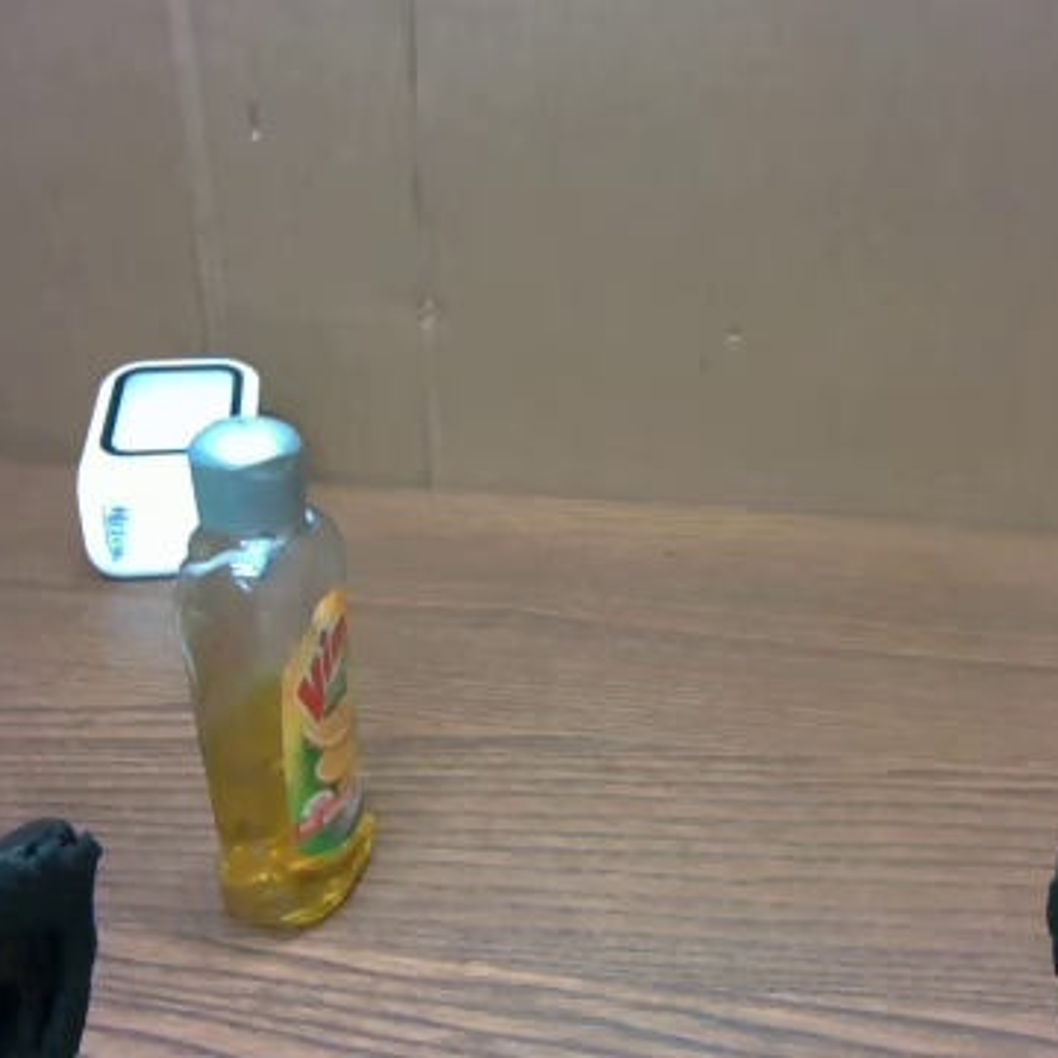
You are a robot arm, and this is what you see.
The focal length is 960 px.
Placing a thin print of this photo face down on a lightbox and looking down through the paper, which side would the yellow bottle @ (263, 571) appear on: right or left?
Right

If you spun the picture half a turn, which of the white barcode scanner or the yellow bottle @ (263, 571) would sit higher in the frame?
The yellow bottle

If you covered the left half of this photo with your hand, would most of the white barcode scanner still be visible?
No

Which side edge, right or left, would the white barcode scanner leave the frame through if it took the longest horizontal path out?
Right

Which would a lidar pulse from the camera bounce back from sooner: the yellow bottle @ (263, 571) or the white barcode scanner?
The yellow bottle

